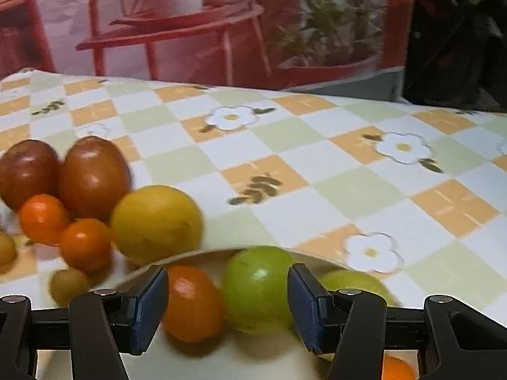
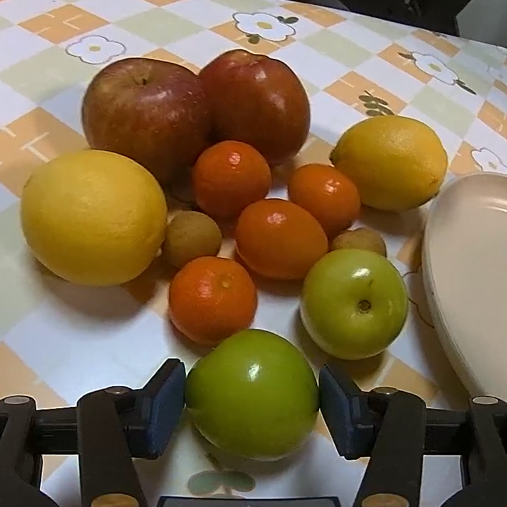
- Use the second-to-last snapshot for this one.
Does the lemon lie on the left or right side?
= left
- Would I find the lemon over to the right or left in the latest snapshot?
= left
